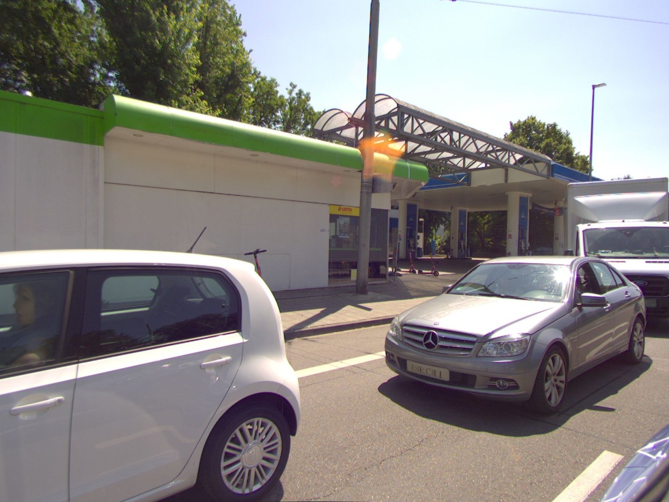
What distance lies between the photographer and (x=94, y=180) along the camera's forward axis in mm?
7897

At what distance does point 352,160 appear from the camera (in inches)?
441

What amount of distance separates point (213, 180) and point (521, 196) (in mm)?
22514

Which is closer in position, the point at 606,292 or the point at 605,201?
the point at 606,292

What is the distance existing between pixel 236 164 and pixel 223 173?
43 centimetres

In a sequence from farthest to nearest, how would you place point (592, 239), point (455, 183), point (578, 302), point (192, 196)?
point (455, 183)
point (592, 239)
point (192, 196)
point (578, 302)

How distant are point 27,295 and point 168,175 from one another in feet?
24.8

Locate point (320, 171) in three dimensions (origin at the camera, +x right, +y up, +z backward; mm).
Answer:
(-408, 2207, -11947)

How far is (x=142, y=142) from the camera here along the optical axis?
28.5ft

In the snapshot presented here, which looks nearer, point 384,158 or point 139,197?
point 139,197

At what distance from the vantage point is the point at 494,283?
6.21 m

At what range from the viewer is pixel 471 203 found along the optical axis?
36.5 meters

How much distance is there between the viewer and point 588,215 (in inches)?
424

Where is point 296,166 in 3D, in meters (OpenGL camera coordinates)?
(-1.05, 2.25, -11.41)

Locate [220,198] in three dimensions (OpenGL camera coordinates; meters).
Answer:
(-2.77, 1.23, -9.97)

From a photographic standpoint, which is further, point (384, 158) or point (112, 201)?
point (384, 158)

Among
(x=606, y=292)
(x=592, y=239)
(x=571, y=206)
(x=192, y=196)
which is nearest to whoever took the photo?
(x=606, y=292)

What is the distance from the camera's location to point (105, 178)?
8.20m

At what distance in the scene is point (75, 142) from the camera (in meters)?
7.65

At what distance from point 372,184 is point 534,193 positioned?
20.8 meters

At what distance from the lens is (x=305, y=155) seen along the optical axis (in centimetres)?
1017

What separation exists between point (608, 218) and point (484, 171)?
14.3 m

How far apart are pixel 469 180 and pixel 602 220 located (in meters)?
14.6
